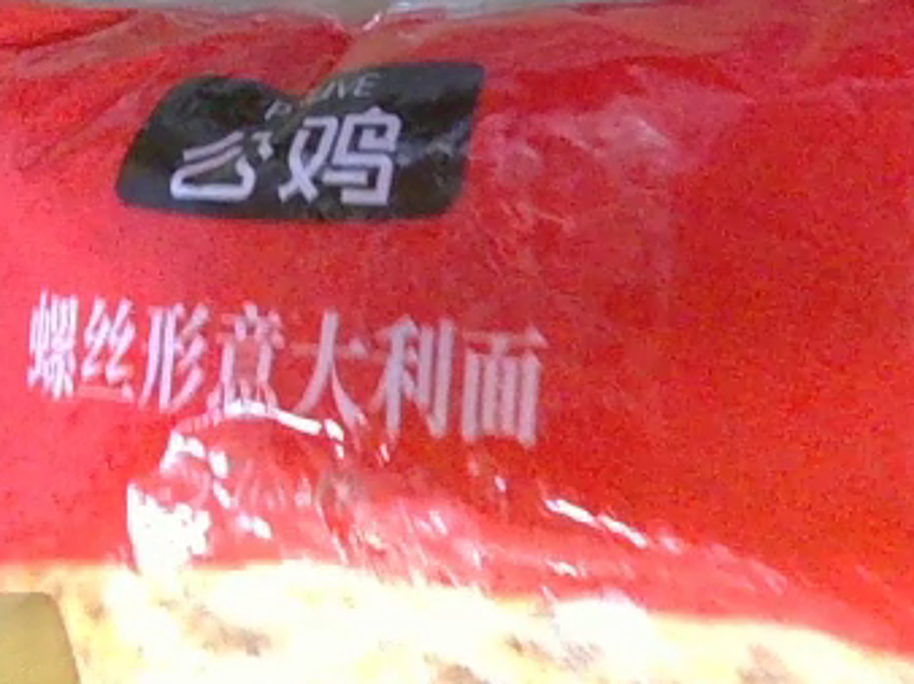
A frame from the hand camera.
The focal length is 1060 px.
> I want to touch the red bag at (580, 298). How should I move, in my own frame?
Left 0.0 cm, up 1.4 cm, forward 3.5 cm.
